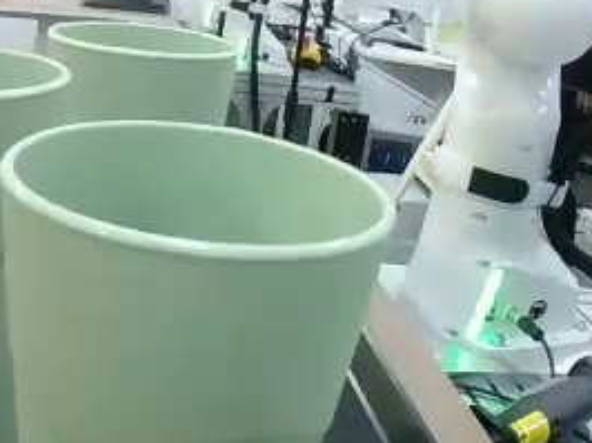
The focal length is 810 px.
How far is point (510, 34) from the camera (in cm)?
63.9
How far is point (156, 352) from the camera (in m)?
0.147
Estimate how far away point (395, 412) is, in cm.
37.4
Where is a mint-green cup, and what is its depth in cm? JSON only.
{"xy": [194, 263], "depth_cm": 13.8}
